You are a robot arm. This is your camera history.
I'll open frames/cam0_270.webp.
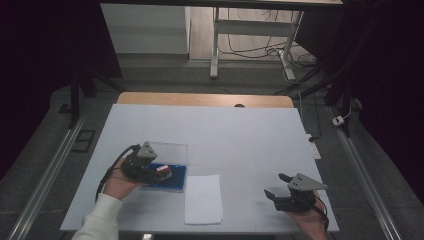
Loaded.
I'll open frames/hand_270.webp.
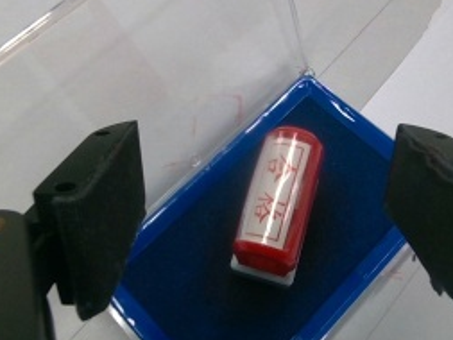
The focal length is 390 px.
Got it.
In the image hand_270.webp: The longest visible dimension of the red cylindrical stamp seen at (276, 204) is 6 cm.
